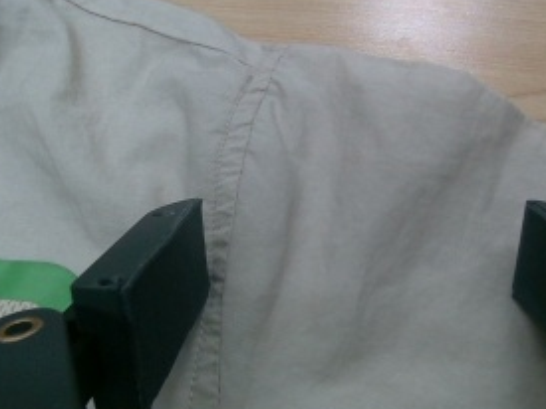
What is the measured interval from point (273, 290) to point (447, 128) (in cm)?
5.8

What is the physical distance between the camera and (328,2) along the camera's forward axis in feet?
0.505

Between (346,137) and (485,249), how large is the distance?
47 mm

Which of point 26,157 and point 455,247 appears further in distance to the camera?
point 26,157

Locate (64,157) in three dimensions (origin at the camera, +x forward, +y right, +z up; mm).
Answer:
(110, -49, 11)

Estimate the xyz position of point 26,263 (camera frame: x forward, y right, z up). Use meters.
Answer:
(0.101, -0.053, -0.013)

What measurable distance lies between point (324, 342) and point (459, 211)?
43 millimetres

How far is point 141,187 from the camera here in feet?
0.341

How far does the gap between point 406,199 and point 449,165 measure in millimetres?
15

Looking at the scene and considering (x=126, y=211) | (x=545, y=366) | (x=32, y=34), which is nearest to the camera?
(x=545, y=366)

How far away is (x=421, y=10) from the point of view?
14.8 centimetres

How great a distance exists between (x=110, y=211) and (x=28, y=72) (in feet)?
0.186

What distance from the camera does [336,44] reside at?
0.143 metres

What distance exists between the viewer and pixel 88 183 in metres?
0.106

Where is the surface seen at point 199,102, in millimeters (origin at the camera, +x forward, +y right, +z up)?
(115, -19, 27)

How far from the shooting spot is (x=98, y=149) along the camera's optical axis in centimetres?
11.0

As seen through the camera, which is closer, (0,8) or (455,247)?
(455,247)

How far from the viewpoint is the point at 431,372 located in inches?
3.16

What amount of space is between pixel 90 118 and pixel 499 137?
105 millimetres

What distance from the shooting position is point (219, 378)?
0.083 meters

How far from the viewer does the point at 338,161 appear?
0.117 meters

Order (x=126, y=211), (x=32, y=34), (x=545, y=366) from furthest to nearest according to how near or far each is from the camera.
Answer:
(x=32, y=34)
(x=126, y=211)
(x=545, y=366)

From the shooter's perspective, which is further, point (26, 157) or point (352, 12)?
point (352, 12)
